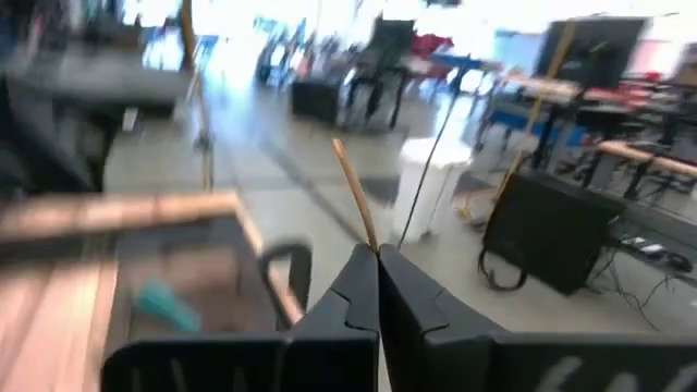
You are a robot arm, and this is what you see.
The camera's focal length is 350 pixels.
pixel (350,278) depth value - 0.08m
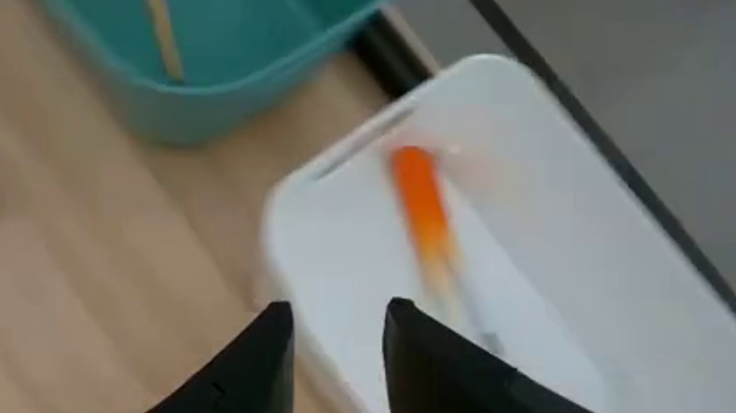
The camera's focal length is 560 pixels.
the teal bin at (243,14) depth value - 0.29m
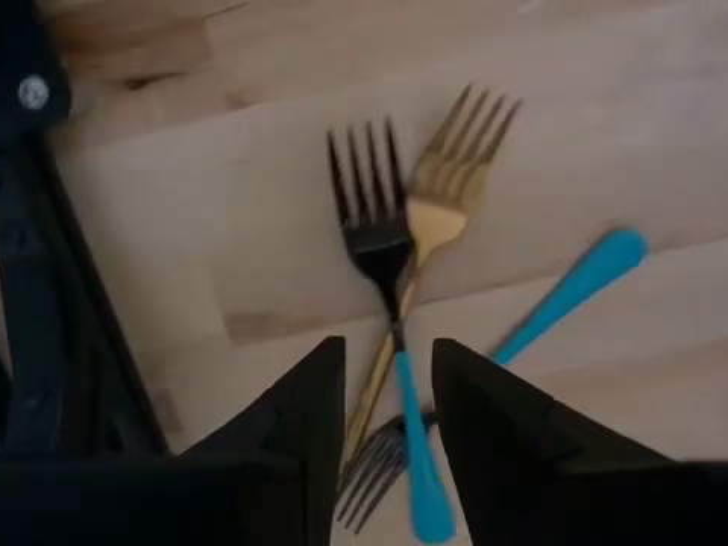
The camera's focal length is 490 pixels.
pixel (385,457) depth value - 0.24m
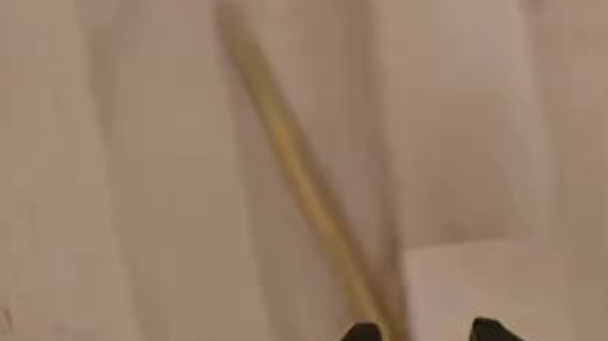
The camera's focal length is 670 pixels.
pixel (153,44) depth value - 0.22m
